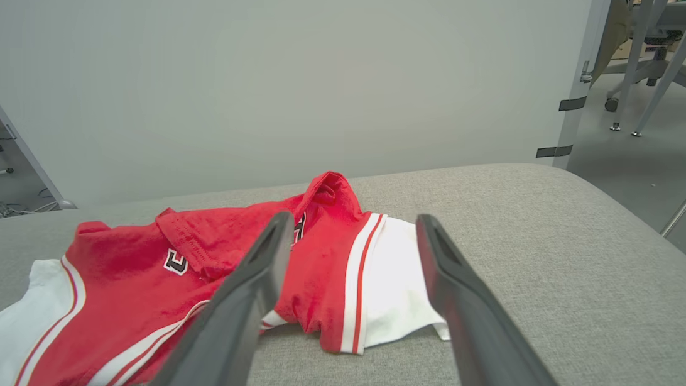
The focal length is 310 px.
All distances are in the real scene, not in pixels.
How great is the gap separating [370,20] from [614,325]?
49.9 centimetres

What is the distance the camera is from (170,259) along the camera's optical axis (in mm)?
298

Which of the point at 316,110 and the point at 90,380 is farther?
the point at 316,110

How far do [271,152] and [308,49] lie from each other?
222 mm

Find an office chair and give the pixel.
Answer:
(664,49)

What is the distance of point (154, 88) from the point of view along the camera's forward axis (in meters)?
0.60

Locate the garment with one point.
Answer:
(193, 263)

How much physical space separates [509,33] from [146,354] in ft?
2.04

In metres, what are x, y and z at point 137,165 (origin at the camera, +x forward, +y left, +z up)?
(0.703, 0.473, 0.064)

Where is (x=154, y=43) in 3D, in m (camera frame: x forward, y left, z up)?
(0.548, 0.342, 0.272)

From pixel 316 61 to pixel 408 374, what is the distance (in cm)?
49.8

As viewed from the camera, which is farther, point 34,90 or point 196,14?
point 34,90

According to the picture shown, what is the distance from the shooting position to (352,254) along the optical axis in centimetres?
26.0

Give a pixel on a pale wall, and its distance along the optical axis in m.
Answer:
(257, 63), 0.553 m

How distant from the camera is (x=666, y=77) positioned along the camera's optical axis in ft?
3.57

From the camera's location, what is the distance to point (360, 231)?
0.29 meters

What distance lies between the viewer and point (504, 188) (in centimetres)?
38.2

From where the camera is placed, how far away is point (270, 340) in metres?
0.23

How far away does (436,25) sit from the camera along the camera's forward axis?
1.628ft

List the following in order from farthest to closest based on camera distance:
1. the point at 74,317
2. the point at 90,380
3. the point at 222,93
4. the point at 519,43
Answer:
1. the point at 222,93
2. the point at 519,43
3. the point at 74,317
4. the point at 90,380
